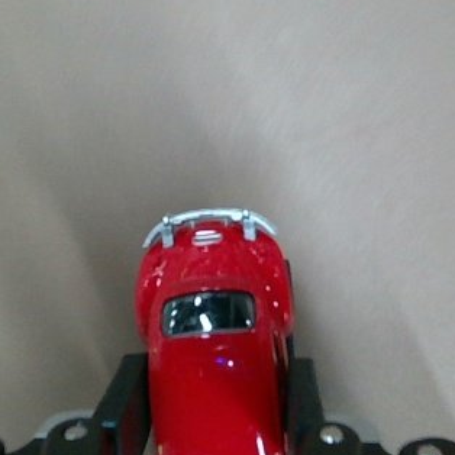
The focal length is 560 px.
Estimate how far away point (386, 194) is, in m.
0.215
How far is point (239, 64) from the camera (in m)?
0.210
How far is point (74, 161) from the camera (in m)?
0.209
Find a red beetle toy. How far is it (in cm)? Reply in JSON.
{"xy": [215, 300], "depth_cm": 14.6}
